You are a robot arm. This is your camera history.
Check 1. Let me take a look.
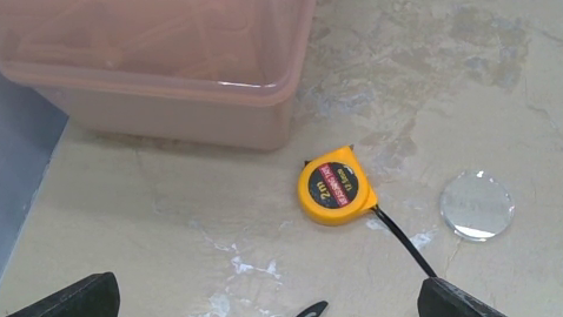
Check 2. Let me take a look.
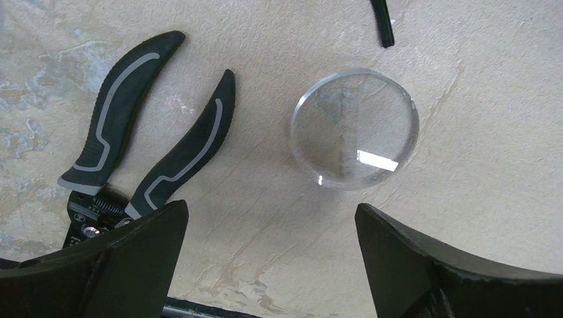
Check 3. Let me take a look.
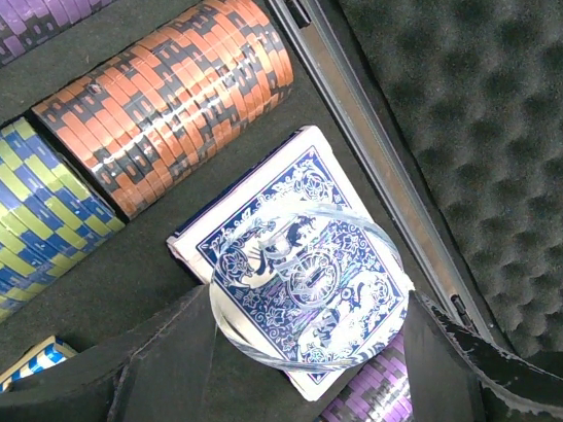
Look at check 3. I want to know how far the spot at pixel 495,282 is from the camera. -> Roughly 8.8 inches.
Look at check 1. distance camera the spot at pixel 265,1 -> 11.1 inches or so.
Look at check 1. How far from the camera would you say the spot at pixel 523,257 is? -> It's about 15.4 inches away.
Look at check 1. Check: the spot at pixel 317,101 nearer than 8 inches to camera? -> No.
